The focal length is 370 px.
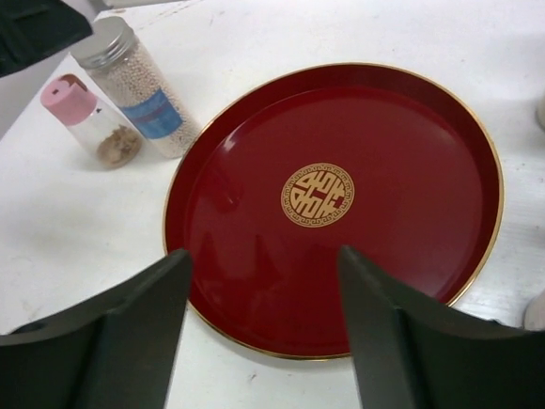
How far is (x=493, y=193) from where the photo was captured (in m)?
0.282

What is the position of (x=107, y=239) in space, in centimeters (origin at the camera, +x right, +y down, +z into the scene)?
(-18.4, 3.9, 41.2)

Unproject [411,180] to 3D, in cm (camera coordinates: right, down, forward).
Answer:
(12.3, -2.1, 32.7)

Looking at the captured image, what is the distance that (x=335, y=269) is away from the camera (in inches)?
12.14

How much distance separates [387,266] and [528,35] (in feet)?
0.944

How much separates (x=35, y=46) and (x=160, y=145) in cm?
21.0

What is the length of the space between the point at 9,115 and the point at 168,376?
0.727m

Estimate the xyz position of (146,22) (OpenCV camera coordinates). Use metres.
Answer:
(-0.219, -0.316, 0.640)

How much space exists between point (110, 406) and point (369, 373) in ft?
0.215

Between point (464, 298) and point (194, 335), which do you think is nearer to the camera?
point (464, 298)

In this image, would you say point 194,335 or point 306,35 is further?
point 306,35

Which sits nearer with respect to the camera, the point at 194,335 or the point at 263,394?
the point at 263,394

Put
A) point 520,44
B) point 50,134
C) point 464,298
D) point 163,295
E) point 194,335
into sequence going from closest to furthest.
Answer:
point 163,295 → point 464,298 → point 194,335 → point 520,44 → point 50,134

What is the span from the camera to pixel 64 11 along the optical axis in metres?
0.242

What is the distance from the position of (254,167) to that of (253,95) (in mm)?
89

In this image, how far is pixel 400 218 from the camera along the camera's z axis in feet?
1.023

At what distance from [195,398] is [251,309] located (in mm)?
82

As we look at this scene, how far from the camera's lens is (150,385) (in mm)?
102

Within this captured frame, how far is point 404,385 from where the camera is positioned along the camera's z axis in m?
0.072

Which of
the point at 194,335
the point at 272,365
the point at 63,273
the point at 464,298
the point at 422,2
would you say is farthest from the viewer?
the point at 422,2

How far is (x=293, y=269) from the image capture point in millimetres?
320

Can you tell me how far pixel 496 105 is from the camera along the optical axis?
341 mm

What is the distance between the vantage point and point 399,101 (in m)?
0.375
